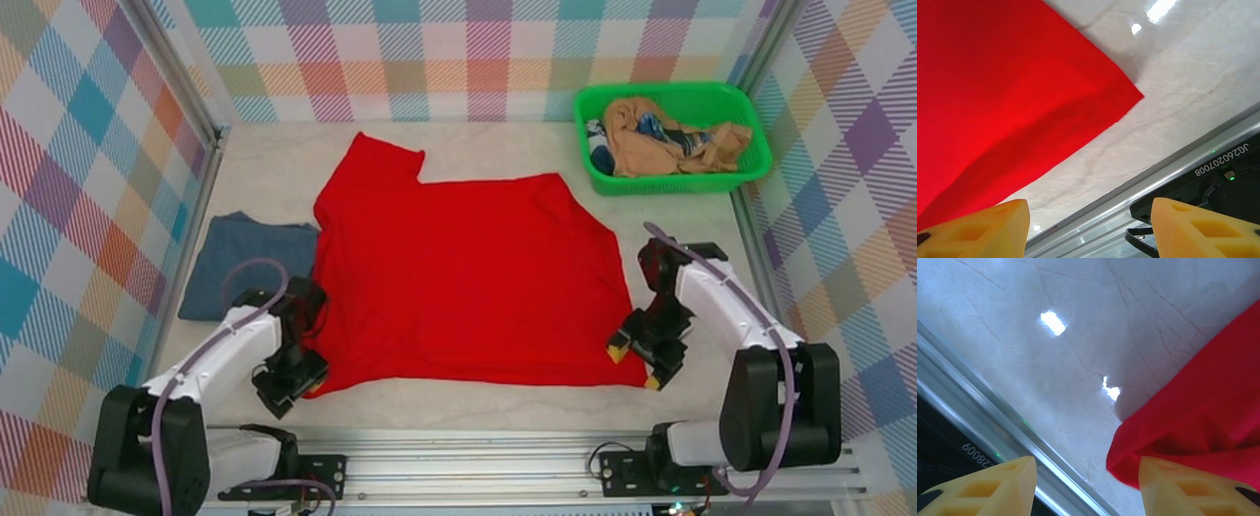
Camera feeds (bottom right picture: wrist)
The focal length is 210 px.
Give me the depth of the rail seen at (997, 419). Round it.
Answer: It's about 15 centimetres away.
Point (1035, 411) or point (1215, 302): which one is farther away from the camera?
Answer: Looks like point (1035, 411).
Tell me how much more distant point (1023, 400) is than point (1256, 447). Round it.
Answer: That's about 3 centimetres.
Tell me if point (937, 350) is beyond 6.2 centimetres from the camera. Return a boolean.
Answer: true
